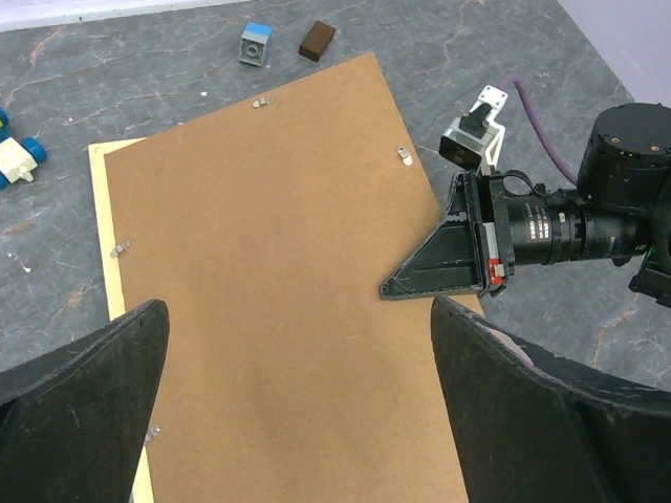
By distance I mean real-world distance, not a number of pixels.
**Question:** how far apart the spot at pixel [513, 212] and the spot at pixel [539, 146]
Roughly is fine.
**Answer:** About 34 cm, straight-line.

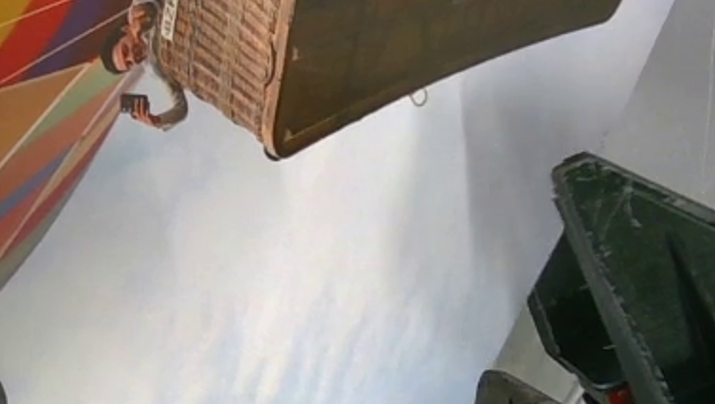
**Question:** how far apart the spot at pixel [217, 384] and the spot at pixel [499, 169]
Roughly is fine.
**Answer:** About 15 cm, straight-line.

